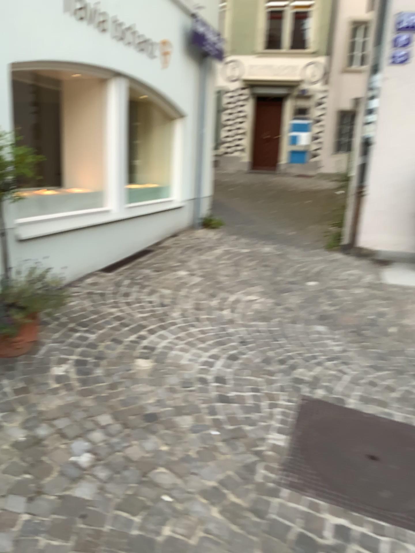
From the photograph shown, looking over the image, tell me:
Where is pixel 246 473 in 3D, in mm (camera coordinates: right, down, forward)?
(171, 893, 2053)

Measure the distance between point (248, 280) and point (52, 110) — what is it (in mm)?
2524

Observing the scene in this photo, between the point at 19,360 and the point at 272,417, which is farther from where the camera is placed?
the point at 19,360

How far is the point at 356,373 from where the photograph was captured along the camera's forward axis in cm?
305

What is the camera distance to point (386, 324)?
152 inches

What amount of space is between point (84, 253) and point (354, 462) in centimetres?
293

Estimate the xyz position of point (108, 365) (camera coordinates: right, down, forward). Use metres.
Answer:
(-0.62, 0.55, 2.80)

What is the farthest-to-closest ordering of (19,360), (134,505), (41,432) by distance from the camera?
1. (19,360)
2. (41,432)
3. (134,505)

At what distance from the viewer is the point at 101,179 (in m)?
4.68

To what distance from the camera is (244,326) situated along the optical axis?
3566mm

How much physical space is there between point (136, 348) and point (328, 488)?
1.52m

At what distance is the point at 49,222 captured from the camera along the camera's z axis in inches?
147

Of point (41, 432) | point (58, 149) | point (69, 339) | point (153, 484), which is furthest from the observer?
point (58, 149)

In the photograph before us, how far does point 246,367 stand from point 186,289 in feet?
4.52

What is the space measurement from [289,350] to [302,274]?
1755 mm

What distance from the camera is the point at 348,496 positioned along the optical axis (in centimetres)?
198

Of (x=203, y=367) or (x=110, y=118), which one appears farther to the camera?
(x=110, y=118)

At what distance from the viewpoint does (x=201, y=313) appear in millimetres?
3719

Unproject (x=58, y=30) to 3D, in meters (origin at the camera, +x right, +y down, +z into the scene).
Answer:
(-1.13, -1.85, 3.44)

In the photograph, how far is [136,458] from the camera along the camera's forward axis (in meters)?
2.07

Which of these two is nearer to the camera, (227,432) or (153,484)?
(153,484)

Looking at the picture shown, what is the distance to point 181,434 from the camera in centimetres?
226

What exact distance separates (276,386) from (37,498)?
149cm
